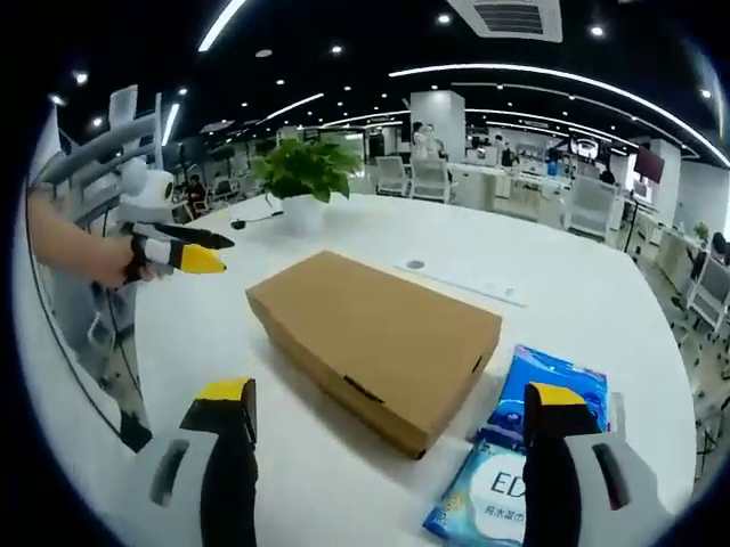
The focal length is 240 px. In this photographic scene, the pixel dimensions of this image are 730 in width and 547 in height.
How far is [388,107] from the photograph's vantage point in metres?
5.164

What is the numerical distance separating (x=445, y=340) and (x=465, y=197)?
3088 mm

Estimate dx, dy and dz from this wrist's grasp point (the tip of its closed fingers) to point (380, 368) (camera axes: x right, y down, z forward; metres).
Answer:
(-0.013, 0.019, 0.060)

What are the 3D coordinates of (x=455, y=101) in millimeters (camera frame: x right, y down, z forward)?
(1712, -4116, 4329)

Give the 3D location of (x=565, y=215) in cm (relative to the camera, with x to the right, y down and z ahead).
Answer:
(166.5, -56.7, 167.8)

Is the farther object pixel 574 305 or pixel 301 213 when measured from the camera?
pixel 301 213

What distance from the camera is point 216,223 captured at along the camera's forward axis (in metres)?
1.060

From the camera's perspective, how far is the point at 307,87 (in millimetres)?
3858

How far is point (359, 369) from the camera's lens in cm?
18.7

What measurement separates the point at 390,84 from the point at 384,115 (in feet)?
3.912

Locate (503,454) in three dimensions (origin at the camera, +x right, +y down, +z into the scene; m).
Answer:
(0.096, 0.140, 0.134)

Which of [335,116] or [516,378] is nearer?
[516,378]

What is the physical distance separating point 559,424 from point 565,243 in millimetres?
833

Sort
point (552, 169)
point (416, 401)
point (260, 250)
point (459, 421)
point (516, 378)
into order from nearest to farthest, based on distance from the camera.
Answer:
1. point (416, 401)
2. point (516, 378)
3. point (459, 421)
4. point (260, 250)
5. point (552, 169)

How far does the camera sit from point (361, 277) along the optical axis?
12.45 inches

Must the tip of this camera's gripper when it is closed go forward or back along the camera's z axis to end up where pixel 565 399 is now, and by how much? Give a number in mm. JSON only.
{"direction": "back", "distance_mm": 57}

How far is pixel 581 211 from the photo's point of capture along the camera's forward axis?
1.571 metres

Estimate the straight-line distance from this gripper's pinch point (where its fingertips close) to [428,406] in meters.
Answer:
0.050

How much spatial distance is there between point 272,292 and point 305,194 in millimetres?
506

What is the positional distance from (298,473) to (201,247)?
0.250 metres

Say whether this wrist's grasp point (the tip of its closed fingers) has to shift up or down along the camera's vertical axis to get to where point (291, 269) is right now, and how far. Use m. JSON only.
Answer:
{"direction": "up", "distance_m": 0.068}

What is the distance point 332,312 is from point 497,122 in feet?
22.263

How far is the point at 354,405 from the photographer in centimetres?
20.7

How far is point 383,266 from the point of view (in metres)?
0.538

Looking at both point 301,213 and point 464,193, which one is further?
point 464,193

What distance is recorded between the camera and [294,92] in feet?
13.177

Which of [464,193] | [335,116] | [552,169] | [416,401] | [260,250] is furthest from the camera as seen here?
[335,116]
